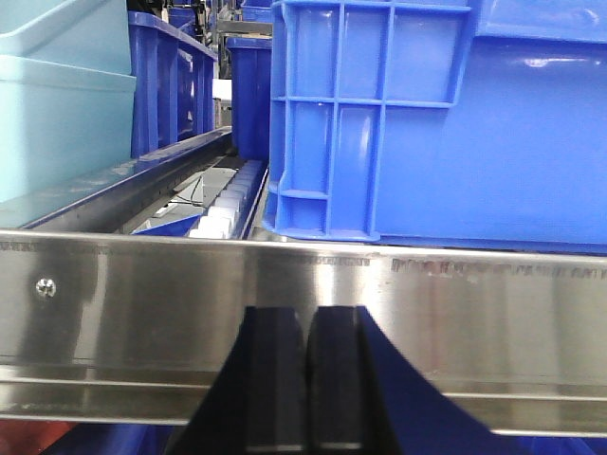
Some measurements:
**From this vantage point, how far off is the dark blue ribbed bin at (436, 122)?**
269 millimetres.

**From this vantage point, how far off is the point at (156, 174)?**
437 millimetres.

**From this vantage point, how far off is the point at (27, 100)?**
305 millimetres.

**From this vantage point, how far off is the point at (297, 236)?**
283 millimetres.

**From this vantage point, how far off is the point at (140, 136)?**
527 millimetres.

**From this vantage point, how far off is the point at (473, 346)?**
231 millimetres.

